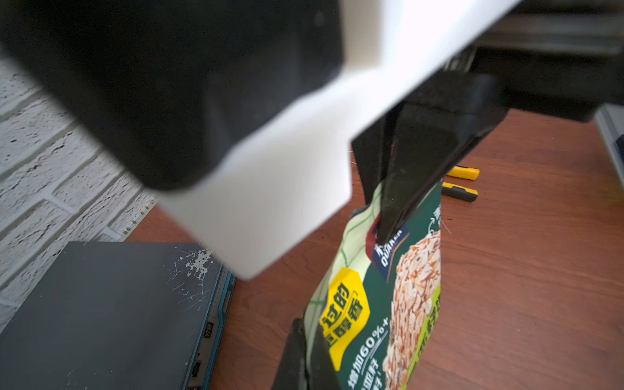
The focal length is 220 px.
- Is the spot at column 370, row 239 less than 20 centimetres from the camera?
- Yes
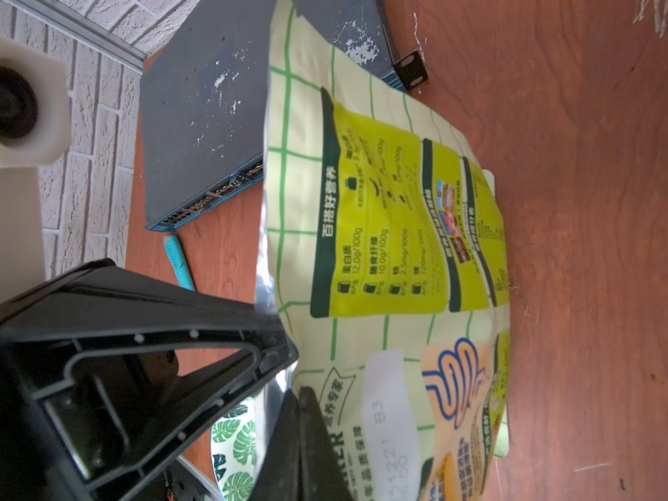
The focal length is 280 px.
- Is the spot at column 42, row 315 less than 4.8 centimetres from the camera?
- No
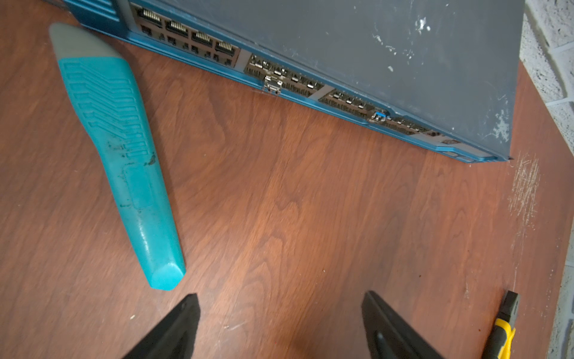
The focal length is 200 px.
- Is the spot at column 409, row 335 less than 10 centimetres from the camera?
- Yes
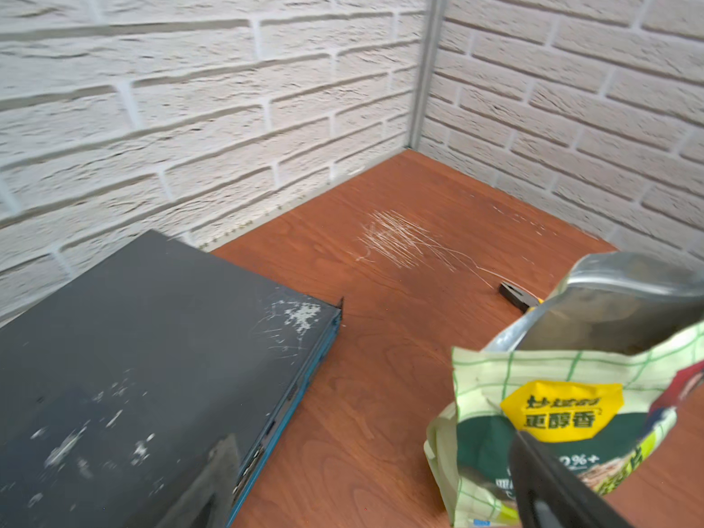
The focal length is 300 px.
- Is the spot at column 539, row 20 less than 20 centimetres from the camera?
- No
